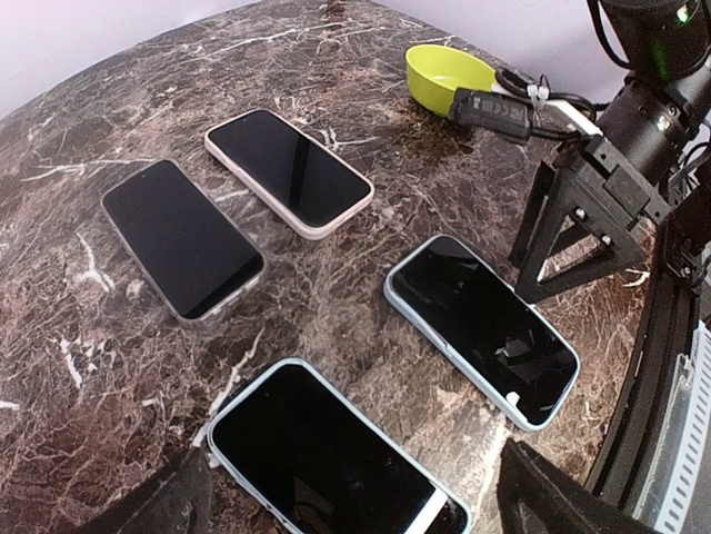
Measured at the fingertips, my distance to the phone case located at (519, 419) is 6.8 inches.
